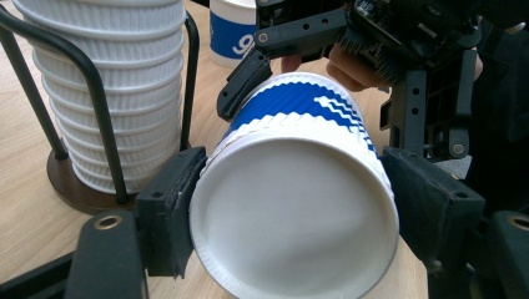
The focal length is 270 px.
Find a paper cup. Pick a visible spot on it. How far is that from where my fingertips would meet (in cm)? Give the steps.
Where the fingertips would meet: at (288, 167), depth: about 11.4 cm
Paper cup: at (295, 219), depth: about 7.5 cm
Forward = object depth - fingertip depth = 7.5 - 11.4 = -3.9 cm
Right of the fingertips: about -0.1 cm
Down from the fingertips: about 1.2 cm
Distance = sqrt(forward^2 + right^2 + down^2) = sqrt((-3.9)^2 + (-0.1)^2 + 1.2^2) = 4.1 cm
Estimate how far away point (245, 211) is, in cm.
7.5
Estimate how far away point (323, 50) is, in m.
0.162
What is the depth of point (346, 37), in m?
0.142
